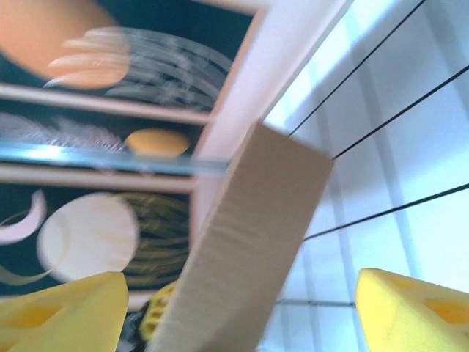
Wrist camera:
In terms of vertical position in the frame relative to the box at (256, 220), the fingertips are further down.
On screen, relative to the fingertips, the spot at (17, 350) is lower.
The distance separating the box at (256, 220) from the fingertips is 6.0 centimetres.
